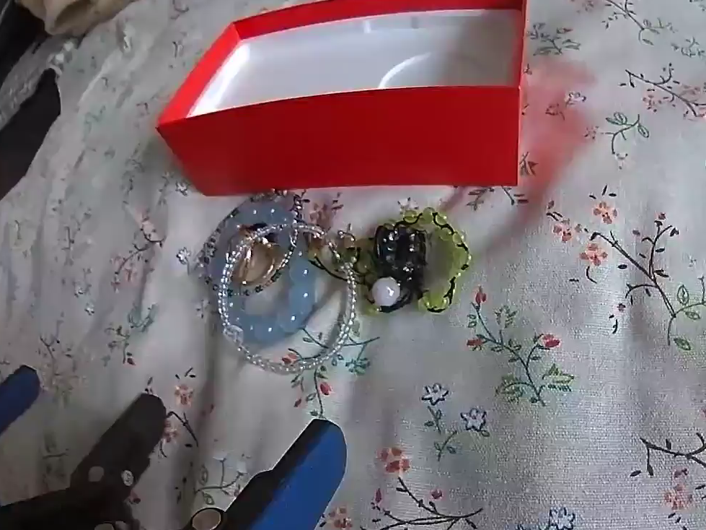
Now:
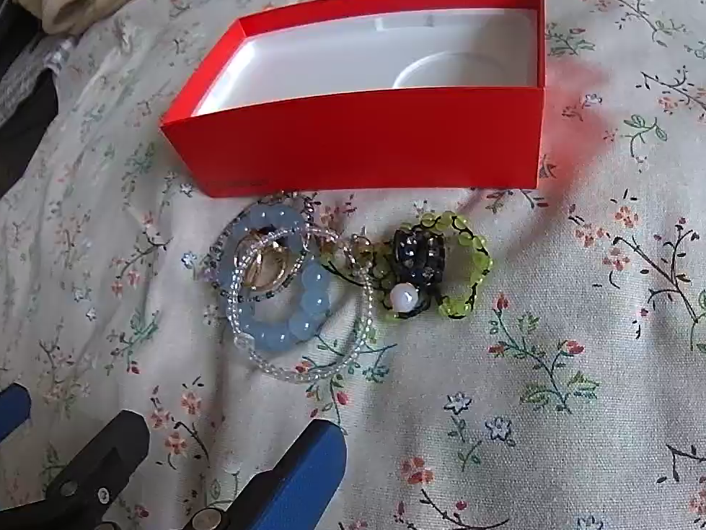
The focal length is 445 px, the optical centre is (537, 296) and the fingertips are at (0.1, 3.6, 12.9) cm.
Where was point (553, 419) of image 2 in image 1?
[527, 411]
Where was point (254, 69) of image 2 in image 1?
[247, 71]
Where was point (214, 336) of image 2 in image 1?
[206, 329]
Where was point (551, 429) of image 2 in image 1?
[524, 420]
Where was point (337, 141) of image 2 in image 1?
[324, 140]
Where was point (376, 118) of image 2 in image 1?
[363, 118]
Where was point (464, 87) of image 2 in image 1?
[447, 87]
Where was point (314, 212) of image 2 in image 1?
[303, 209]
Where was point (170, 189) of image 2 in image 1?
[167, 188]
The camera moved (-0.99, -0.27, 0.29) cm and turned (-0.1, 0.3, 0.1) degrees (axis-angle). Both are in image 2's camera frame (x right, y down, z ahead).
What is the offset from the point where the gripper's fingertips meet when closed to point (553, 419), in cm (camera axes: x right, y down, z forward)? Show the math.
Same point in image 1: (527, 411)
Lens distortion: small
Corrected for the turn = (527, 411) rotated by (0.1, -0.3, -0.1) degrees = (525, 410)
Shift in x = 525 - 553 = -28 px
Pixels from centre = 525 - 537 = -12 px
Depth = (focal length * move right - pixels from centre * move ahead) / shift = (445 * (-0.99) - (-12) * 0.29) / (-28) = (-440.55 - (-3.48)) / (-28) = -437.07 / (-28) = 15.6 cm
Right of the camera ≈ 0.6 cm
Down from the camera ≈ 4.5 cm
From the fingertips = (right, down, depth) - fingertips = (0.6, 4.5, 15.6) - (0.1, 3.6, 12.9) = (0.5, 0.9, 2.7) cm
Would the fingertips close on that exact spot? no
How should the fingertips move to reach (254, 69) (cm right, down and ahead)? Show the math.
Same point in image 1: (247, 71)
Lens distortion: too large to triangulate
Depth by eye ≈ 18.2 cm
Right of the camera ≈ -15.5 cm
Down from the camera ≈ -12.3 cm
From the fingertips = (right, down, depth) - fingertips = (-15.5, -12.3, 18.2) - (0.1, 3.6, 12.9) = (-15.6, -15.9, 5.3) cm
Would the fingertips close on that exact spot? no
